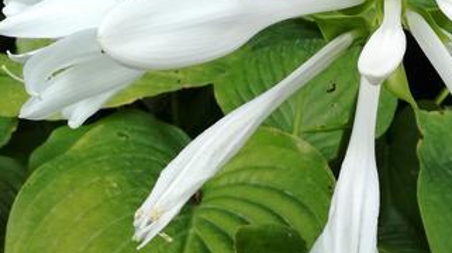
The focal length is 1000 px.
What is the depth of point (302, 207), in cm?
41.8
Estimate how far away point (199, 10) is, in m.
0.312
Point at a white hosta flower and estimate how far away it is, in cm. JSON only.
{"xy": [202, 20], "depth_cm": 31.2}
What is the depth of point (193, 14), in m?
0.310
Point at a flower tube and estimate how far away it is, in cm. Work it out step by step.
Location: (221, 146)
Edges: (134, 236), (351, 34)
Size in the image = √((351 − 134)² + (236 − 34)²) = 296 px
Physical size ≈ 9.7 cm
Distance from the camera = focal length × physical size / size in the image = 1000 × 9.7 / 296 = 32.8 cm
